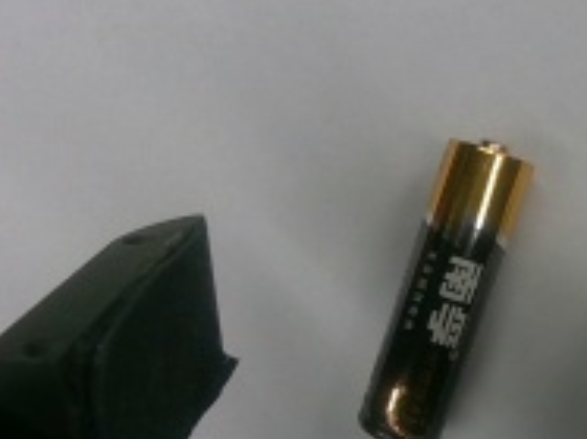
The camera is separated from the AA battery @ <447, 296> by 0.102 m.
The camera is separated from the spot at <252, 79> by 0.129 m.
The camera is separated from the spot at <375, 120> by 0.120 m.
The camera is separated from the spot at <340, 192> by 0.122 m.
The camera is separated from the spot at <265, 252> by 0.129 m.
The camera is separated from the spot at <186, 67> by 0.135 m.
